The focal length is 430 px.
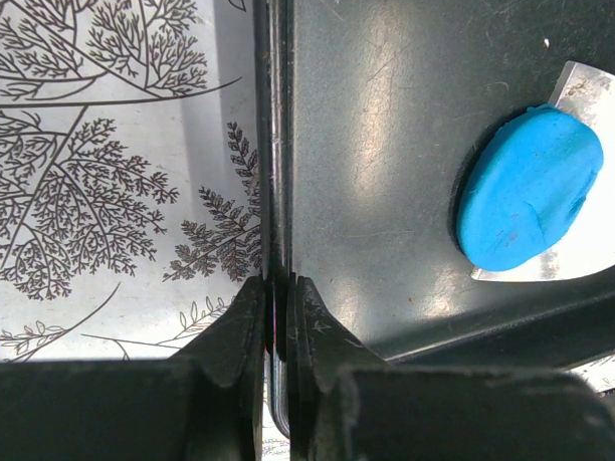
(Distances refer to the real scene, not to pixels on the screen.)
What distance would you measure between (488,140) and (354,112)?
0.187 ft

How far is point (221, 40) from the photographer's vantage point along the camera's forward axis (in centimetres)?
11.0

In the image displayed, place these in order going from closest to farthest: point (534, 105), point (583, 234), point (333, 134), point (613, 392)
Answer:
point (333, 134) → point (534, 105) → point (583, 234) → point (613, 392)

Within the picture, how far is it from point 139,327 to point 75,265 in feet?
0.103

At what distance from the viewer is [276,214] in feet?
0.421

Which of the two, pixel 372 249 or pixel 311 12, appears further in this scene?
pixel 372 249

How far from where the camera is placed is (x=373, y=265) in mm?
168

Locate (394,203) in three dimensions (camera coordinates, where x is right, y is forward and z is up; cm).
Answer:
(3.1, 15.7, 1.0)

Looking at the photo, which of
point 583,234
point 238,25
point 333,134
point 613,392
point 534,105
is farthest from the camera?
point 613,392

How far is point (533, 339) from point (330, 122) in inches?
6.56

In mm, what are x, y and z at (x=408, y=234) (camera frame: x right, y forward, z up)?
(39, 167, -2)

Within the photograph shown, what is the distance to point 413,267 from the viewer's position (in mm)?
177

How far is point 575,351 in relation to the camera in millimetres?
227

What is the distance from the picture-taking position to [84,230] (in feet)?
0.393

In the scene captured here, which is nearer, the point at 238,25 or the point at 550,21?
the point at 238,25

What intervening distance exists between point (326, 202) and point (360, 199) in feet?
0.042

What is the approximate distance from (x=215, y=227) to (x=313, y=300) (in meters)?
0.042

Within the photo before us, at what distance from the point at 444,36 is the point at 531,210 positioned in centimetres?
8.0

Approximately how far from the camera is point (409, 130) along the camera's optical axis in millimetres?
144

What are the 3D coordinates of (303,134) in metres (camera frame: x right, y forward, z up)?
(-0.001, 0.131, 0.029)

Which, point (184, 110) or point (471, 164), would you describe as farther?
point (471, 164)

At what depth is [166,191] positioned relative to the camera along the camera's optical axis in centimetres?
12.4

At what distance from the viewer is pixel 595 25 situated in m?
0.150
